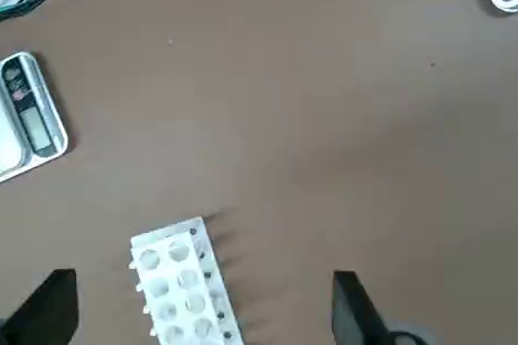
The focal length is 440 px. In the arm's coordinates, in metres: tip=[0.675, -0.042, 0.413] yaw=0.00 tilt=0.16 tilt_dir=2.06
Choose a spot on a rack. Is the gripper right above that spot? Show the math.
Rack: pixel (190, 304)
Spot straight below the gripper: (254, 179)
Offset right in the image ≈ -0.068 m
Offset up in the image ≈ -0.131 m
Image right, in the arm's axes = (cos(yaw), sin(yaw)) = (cos(0.00), sin(0.00)) = (1.000, 0.000)
Image up, in the arm's axes = (-sin(yaw), cos(yaw)) = (0.000, 1.000)
Move = offset right × image right + offset up × image up = -0.068 × (1.000, 0.000) + (-0.131) × (0.000, 1.000) = (-0.068, -0.131) m
Goal = tip + move = (0.675, -0.042) + (-0.068, -0.131) = (0.607, -0.173) m
Length of the move = √((-0.068)² + (-0.131)²) = 0.148 m
Lined up (within 0.02 m)? 0.148 ≥ 0.02, so no
